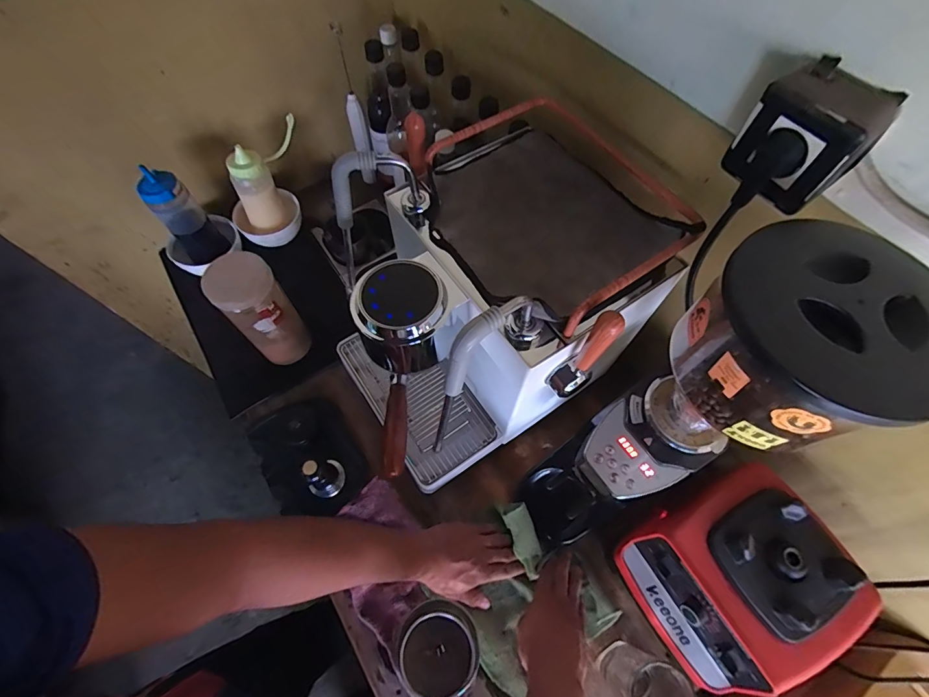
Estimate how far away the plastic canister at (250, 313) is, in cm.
65.1
